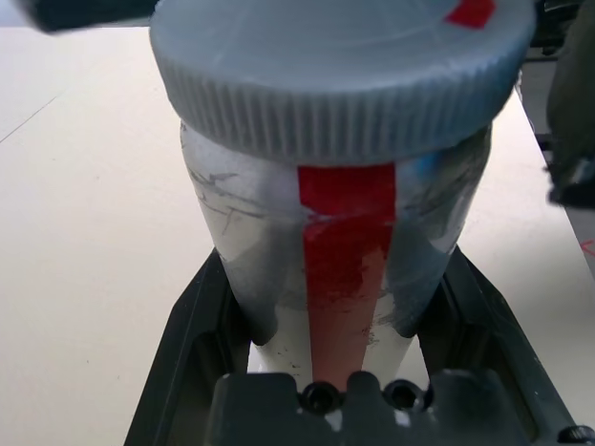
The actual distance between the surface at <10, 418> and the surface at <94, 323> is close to 68 mm.
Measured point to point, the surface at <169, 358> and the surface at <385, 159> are 56 mm apart.
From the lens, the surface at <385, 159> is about 50 mm away.
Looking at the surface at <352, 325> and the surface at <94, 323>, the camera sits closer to the surface at <352, 325>.
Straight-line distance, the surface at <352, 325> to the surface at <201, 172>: 42 mm.
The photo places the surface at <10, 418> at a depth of 225 mm.
